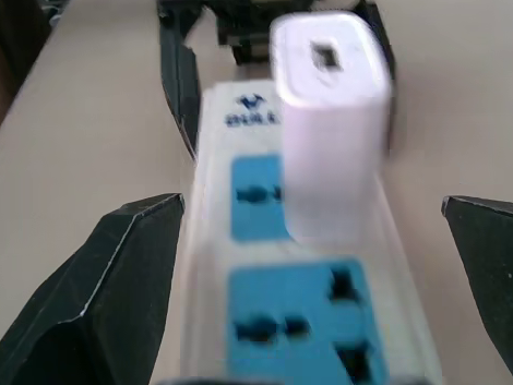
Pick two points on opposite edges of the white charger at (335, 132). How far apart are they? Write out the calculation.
True span: about 6.1 cm
Edge pixels: (325, 12), (345, 242)
Span in the image = sqrt((345 - 325)^2 + (242 - 12)^2) = 231 px
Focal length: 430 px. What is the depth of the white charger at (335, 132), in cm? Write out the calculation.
Distance = focal length * true span / span in the image = 430 * 6.1 / 231 = 11.4 cm
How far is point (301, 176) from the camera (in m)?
0.10
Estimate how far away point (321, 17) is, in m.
0.11
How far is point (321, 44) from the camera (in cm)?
10.5
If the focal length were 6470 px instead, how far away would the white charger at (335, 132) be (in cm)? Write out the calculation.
Distance = focal length * true span / span in the image = 6470 * 6.1 / 231 = 170.9 cm
